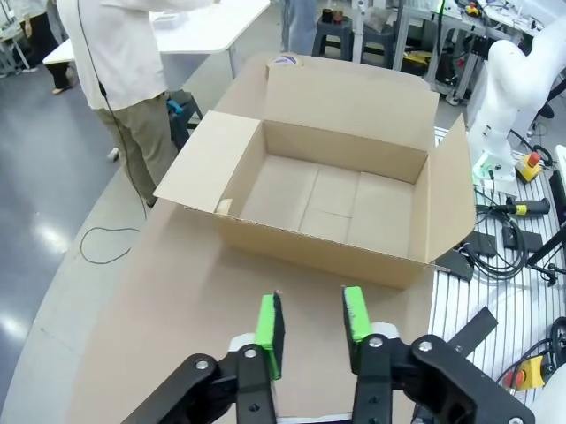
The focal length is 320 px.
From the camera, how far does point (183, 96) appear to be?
5.353ft

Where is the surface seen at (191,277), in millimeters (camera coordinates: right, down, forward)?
(-169, 115, 575)

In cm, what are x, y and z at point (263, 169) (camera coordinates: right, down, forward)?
(-4.1, -10.5, 71.0)

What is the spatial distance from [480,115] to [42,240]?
230.9 centimetres

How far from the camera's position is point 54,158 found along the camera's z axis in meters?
2.037

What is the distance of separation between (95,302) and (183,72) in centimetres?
198.2

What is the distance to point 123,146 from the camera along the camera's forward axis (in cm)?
125.6

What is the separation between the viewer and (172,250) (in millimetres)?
607

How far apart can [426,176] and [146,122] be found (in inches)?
38.30

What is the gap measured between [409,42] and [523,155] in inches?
87.75

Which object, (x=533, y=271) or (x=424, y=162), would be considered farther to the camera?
(x=533, y=271)

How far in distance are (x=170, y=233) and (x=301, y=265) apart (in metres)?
0.273

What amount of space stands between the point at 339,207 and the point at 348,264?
0.157 metres

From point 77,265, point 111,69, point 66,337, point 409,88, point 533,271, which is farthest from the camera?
point 77,265

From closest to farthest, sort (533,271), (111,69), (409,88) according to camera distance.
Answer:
1. (409,88)
2. (533,271)
3. (111,69)

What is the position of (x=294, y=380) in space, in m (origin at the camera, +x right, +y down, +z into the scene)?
(0.019, 0.266, 0.474)

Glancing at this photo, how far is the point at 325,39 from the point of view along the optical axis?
99.88 inches

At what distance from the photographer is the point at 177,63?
2573 mm

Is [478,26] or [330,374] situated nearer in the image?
[330,374]

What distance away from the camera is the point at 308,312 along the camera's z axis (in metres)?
0.536

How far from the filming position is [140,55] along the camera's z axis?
881mm

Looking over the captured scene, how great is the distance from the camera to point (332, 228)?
0.623m

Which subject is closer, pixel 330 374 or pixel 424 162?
pixel 330 374
